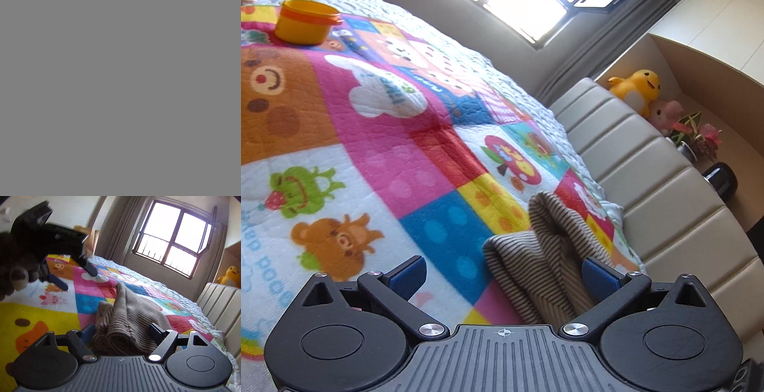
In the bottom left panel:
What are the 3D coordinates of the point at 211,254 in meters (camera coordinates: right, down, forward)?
(1.747, -0.852, 1.530)

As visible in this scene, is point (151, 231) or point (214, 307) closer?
point (214, 307)

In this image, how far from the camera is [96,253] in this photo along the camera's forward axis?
2.36 m

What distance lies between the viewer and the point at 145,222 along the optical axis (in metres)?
2.14

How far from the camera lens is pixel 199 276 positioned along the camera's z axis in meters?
1.79

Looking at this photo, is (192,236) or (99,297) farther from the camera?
(192,236)

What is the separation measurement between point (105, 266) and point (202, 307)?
3.423 feet

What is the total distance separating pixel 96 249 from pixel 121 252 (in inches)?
22.13

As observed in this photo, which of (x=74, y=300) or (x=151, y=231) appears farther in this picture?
(x=151, y=231)

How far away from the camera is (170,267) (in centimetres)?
210.4

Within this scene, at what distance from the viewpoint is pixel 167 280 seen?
6.968ft

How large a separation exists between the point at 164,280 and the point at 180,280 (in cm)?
32.8

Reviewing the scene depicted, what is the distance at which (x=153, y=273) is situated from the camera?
2.21m

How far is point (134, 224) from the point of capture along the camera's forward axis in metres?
2.06

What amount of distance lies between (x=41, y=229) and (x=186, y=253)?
2476 mm

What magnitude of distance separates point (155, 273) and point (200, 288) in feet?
3.27

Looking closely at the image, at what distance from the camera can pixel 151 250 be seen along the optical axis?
7.356 feet

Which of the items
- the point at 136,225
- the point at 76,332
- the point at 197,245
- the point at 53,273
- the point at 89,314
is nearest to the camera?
the point at 76,332

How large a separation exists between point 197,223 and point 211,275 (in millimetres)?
1249

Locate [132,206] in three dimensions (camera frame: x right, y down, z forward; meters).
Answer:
(0.252, -2.108, 1.955)

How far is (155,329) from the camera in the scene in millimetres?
116

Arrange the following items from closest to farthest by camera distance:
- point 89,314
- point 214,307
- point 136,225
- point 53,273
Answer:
point 89,314 < point 53,273 < point 214,307 < point 136,225

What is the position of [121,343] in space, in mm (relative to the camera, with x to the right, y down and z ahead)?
(0, 50, 118)
